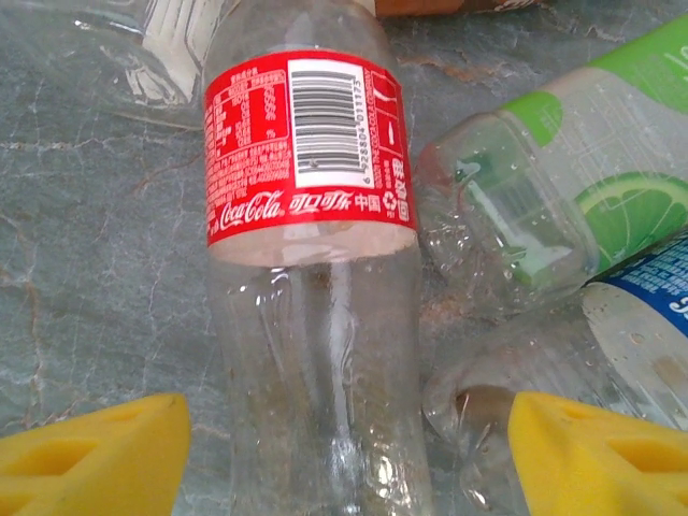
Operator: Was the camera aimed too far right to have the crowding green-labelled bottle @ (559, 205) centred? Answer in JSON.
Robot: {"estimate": "no"}
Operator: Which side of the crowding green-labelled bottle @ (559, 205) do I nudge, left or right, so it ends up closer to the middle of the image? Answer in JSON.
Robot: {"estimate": "right"}
